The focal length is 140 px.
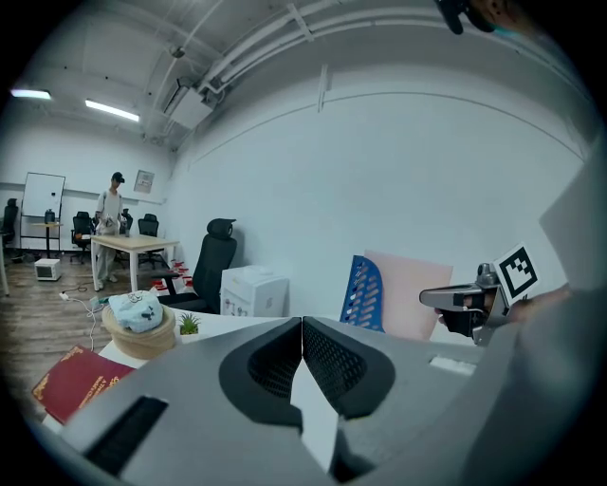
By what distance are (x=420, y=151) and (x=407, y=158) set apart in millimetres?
93

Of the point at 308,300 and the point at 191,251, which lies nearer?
the point at 308,300

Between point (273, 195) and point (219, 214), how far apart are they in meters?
0.749

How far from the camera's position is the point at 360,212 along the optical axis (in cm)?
72.2

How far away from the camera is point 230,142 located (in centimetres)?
137.1

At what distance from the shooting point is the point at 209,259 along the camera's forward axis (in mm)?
1050

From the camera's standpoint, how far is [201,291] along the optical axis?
101.5 centimetres

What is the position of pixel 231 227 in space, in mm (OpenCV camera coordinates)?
(-571, -138, 1071)

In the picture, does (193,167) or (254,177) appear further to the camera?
(193,167)

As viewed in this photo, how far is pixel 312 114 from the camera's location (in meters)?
0.869

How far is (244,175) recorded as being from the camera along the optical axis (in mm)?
1193

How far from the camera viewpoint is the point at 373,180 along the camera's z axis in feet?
2.257

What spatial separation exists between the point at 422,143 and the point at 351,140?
412mm

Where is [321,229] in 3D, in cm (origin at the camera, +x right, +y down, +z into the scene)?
(10.2, -9.0, 82.9)

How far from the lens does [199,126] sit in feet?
6.720

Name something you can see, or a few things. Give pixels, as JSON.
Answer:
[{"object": "person", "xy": [112, 228]}]

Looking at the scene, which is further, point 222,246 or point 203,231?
point 203,231

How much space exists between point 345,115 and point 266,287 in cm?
119.8
